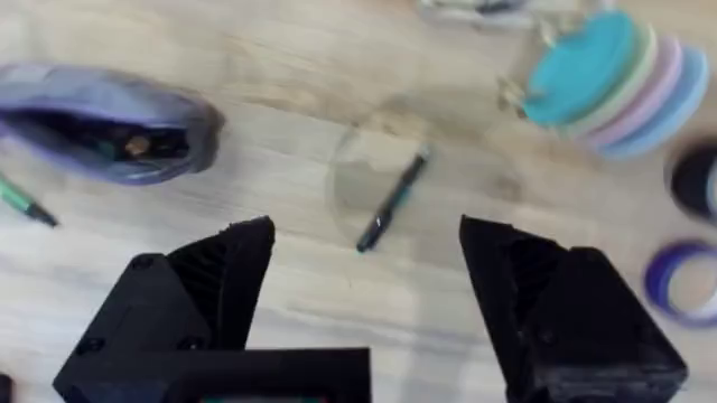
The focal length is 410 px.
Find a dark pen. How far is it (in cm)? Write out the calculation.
Position in the image: (392, 202)
Edge pixels: (361, 252), (429, 145)
Apparent span = √((429 − 361)² + (252 − 145)²) = 127 px
True span ≈ 14.2 cm
Depth = focal length × true span / apparent span = 410 × 14.2 / 127 = 45.8 cm
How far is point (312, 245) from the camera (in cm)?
47.2
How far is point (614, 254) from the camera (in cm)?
47.2
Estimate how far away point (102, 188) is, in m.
0.462
